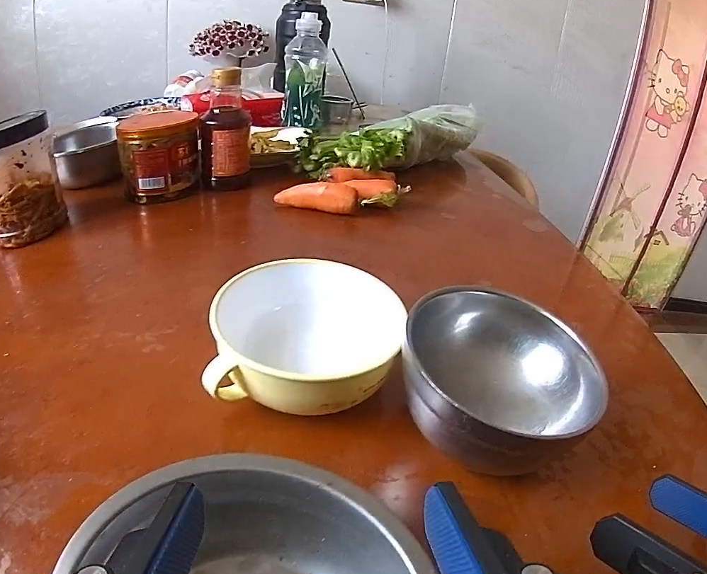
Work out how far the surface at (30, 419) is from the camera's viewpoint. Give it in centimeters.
Roughly 20.4 cm from the viewpoint.
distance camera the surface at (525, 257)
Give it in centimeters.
It's roughly 46.2 cm from the lens.
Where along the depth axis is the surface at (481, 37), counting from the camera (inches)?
Around 45.3 in.
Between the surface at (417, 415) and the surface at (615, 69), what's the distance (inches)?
They're about 65.9 in apart.
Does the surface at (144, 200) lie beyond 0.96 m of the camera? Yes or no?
no
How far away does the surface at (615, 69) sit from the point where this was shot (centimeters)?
125.1 cm.
